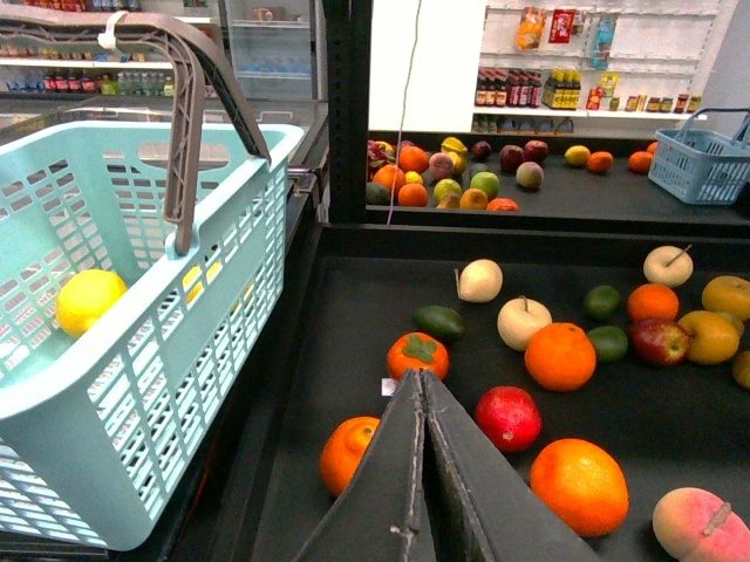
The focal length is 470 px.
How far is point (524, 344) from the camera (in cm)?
71.5
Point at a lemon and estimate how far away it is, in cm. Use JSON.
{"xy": [90, 300], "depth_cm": 45.5}
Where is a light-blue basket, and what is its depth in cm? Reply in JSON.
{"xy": [151, 386], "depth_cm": 28.1}
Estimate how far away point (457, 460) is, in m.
0.072
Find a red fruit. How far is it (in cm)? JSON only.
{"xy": [509, 417], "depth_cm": 55.1}
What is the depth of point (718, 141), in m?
1.448
